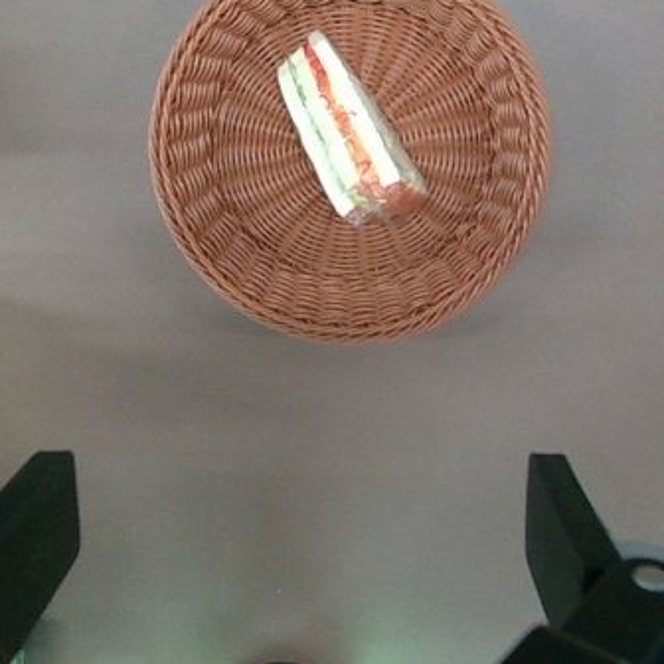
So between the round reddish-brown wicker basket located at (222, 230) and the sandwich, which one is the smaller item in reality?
the sandwich
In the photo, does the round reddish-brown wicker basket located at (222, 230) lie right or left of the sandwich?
left
